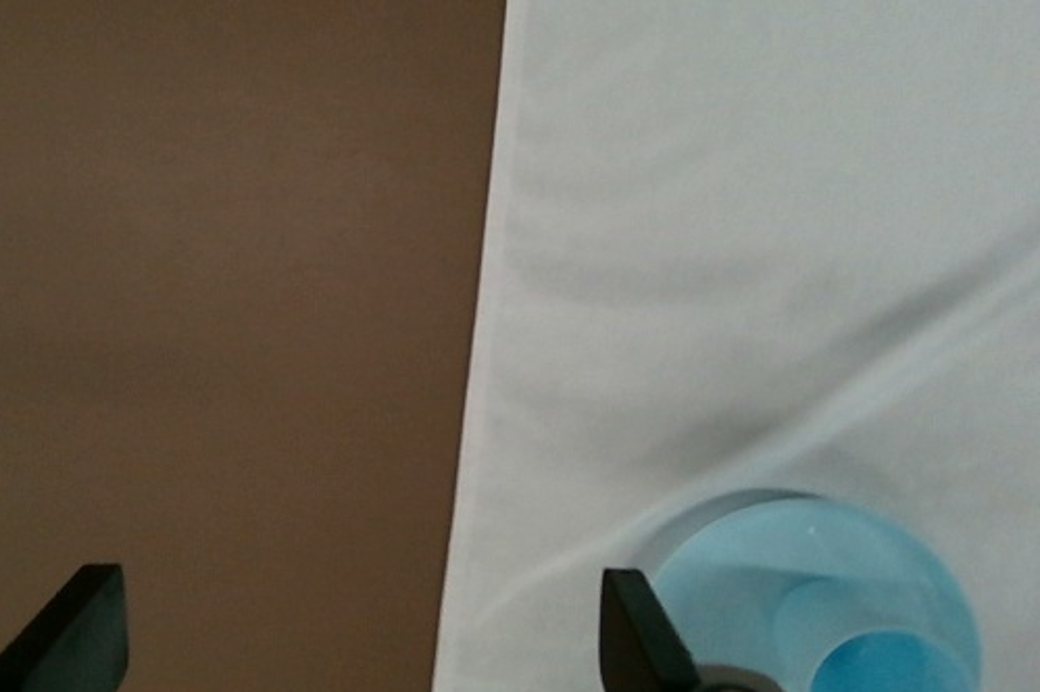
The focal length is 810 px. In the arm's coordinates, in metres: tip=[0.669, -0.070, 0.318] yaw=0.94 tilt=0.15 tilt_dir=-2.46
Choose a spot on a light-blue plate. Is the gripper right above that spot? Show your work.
Light-blue plate: at (774, 555)
Going straight down, the gripper lands at: (476, 387)
Error right in the picture ≈ 0.169 m
Error up in the picture ≈ -0.096 m
Picture right, in the arm's axes = (cos(yaw), sin(yaw)) = (cos(0.94), sin(0.94)) = (0.590, 0.808)
Picture up, in the arm's axes = (-sin(yaw), cos(yaw)) = (-0.808, 0.590)
Move = error right × picture right + error up × picture up = 0.169 × (0.590, 0.808) + (-0.096) × (-0.808, 0.590) = (0.177, 0.080) m
New position = tip + move = (0.669, -0.070) + (0.177, 0.080) = (0.846, 0.010) m
Distance to move = √(0.177² + 0.080²) = 0.194 m
Lined up (within 0.02 m)? 0.194 ≥ 0.02, so no
